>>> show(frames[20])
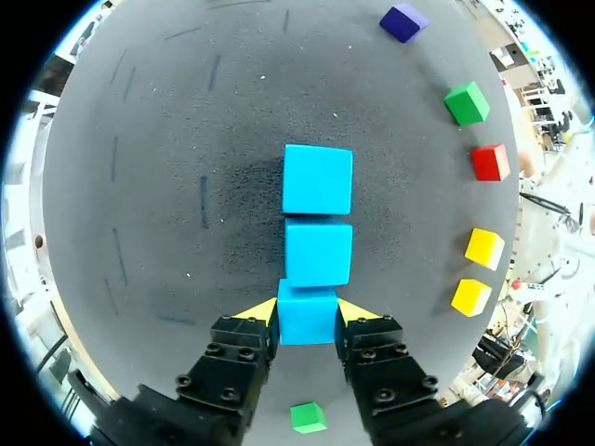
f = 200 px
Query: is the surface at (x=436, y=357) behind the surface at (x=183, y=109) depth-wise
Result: yes
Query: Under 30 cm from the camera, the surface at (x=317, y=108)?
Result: yes
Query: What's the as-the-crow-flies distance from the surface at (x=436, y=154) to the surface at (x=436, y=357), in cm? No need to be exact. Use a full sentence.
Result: From the surface at (x=436, y=154) to the surface at (x=436, y=357) it is 24 cm.
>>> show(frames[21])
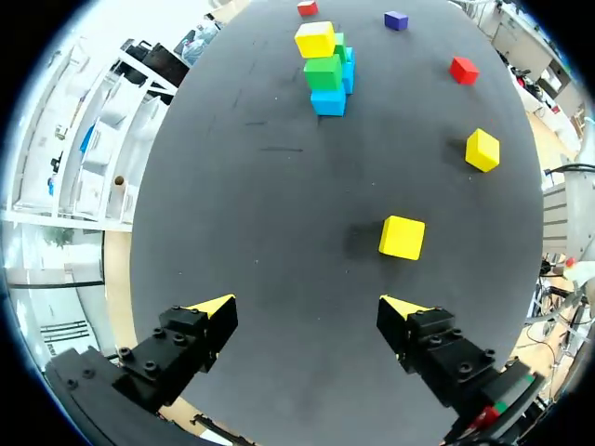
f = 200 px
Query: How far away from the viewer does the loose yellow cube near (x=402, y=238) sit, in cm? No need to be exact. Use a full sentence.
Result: The loose yellow cube near (x=402, y=238) lies at roughly 14 cm from the camera.
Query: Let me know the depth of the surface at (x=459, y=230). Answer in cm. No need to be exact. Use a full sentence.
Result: The depth of the surface at (x=459, y=230) is 15 cm.
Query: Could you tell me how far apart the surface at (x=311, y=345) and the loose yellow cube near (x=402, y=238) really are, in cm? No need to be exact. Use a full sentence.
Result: A string stretched from the surface at (x=311, y=345) to the loose yellow cube near (x=402, y=238) would measure 14 cm.
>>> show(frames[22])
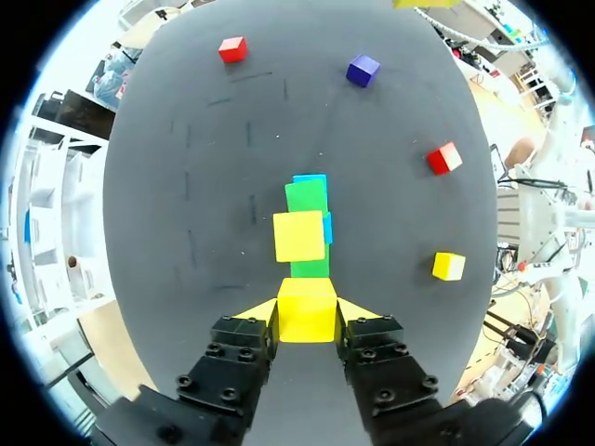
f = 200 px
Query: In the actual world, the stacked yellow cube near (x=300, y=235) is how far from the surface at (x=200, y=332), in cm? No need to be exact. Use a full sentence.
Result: The actual distance between the stacked yellow cube near (x=300, y=235) and the surface at (x=200, y=332) is close to 22 cm.
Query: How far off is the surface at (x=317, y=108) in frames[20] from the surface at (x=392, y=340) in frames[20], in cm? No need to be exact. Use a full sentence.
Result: The surface at (x=392, y=340) in frames[20] and the surface at (x=317, y=108) in frames[20] sit about 13 cm from each other.
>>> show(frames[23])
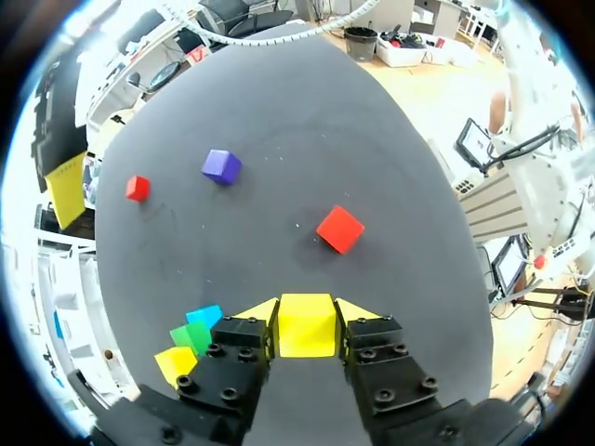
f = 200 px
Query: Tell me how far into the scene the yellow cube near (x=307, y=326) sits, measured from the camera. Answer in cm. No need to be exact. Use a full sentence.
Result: The yellow cube near (x=307, y=326) sits 9 cm from the camera.
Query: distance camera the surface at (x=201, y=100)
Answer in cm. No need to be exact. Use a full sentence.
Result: Looking through the camera, the surface at (x=201, y=100) is about 26 cm away.
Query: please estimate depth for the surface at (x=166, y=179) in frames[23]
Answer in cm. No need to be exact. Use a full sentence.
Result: The camera sees the surface at (x=166, y=179) in frames[23] at a depth of 24 cm.
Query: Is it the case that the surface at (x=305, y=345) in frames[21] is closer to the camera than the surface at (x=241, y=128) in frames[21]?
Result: yes
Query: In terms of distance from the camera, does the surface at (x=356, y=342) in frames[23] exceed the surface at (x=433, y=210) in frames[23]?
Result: no
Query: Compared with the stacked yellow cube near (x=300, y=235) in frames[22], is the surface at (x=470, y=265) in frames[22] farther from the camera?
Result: yes
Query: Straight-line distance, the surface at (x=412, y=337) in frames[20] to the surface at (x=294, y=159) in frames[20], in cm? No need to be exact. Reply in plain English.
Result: Straight-line distance, the surface at (x=412, y=337) in frames[20] to the surface at (x=294, y=159) in frames[20]: 19 cm.
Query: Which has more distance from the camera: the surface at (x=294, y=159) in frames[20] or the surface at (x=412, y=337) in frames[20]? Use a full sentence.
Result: Of the surface at (x=412, y=337) in frames[20] and the surface at (x=294, y=159) in frames[20], the one with the larger depth is the surface at (x=412, y=337) in frames[20].
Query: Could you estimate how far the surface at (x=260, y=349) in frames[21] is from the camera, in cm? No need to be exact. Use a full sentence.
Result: Seen from the camera, the surface at (x=260, y=349) in frames[21] lies at a depth of 19 cm.
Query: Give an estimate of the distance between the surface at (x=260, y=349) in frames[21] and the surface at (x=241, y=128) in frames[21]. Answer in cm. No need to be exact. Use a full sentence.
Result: The surface at (x=260, y=349) in frames[21] and the surface at (x=241, y=128) in frames[21] are 27 cm apart.
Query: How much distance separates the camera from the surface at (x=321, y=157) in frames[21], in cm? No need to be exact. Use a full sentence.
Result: Relative to the camera, the surface at (x=321, y=157) in frames[21] sits at a depth of 19 cm.
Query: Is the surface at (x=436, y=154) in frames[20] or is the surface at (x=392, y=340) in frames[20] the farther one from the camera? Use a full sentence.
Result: Of the pair the surface at (x=436, y=154) in frames[20] and the surface at (x=392, y=340) in frames[20], the one farther out is the surface at (x=436, y=154) in frames[20].
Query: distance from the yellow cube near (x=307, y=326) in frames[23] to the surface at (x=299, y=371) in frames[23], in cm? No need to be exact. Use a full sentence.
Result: The straight-line distance between the yellow cube near (x=307, y=326) in frames[23] and the surface at (x=299, y=371) in frames[23] is 14 cm.
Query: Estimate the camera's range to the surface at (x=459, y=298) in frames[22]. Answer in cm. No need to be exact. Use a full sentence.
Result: The estimated depth of the surface at (x=459, y=298) in frames[22] from the camera is 22 cm.
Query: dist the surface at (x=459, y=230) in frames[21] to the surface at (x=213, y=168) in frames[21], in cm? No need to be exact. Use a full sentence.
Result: Measured point to point, the surface at (x=459, y=230) in frames[21] and the surface at (x=213, y=168) in frames[21] are 29 cm apart.
